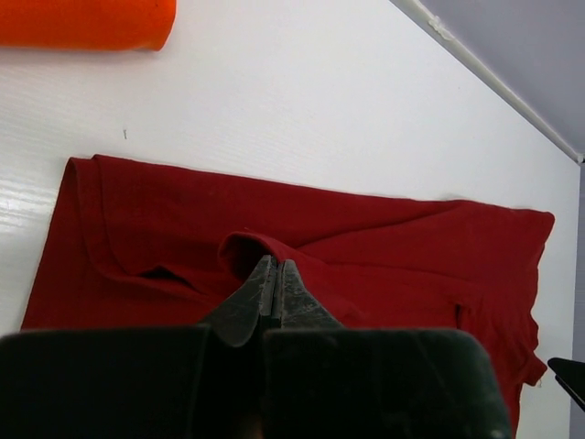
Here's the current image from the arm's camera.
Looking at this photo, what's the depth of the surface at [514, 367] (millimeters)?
512

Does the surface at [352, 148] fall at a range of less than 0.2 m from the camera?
No.

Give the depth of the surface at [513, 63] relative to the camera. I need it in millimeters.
520

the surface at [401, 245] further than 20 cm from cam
Yes.

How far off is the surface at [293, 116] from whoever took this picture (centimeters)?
31.3

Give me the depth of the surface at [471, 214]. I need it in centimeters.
44.9

